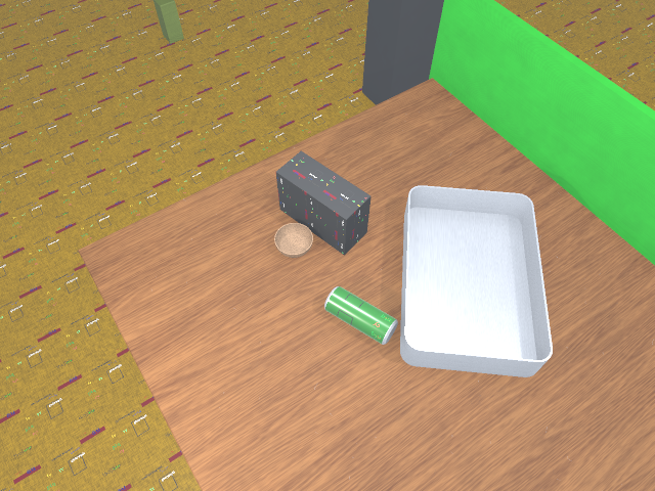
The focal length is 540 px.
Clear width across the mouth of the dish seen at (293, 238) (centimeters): 7.6
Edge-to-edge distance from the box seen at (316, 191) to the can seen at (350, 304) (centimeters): 9.2
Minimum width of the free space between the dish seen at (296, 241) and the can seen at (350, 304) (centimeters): 10.7
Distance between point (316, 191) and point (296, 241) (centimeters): 13.4
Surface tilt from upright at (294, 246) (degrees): 90
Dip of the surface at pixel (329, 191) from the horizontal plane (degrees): 0
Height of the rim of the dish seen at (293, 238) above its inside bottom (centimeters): 2.3
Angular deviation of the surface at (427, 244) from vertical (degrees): 90
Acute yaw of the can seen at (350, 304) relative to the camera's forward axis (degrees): 57
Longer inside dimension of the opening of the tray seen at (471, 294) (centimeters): 36.1
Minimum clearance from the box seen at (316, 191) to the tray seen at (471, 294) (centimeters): 7.8
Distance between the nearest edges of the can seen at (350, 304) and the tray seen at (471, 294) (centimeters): 0.8
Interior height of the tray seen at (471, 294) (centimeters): 6.9
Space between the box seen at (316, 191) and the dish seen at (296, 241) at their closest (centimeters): 1.0
